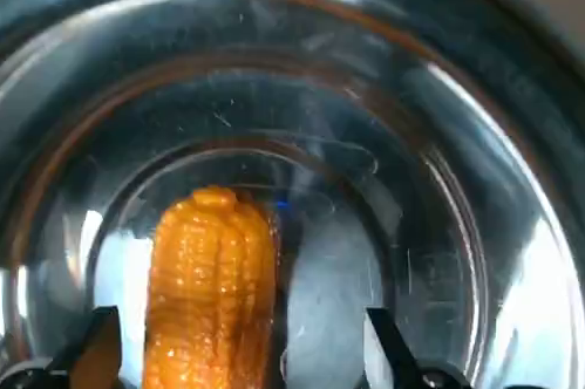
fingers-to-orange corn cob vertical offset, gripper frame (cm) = up 1.3
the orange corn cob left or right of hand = left
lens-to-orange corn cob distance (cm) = 15.2
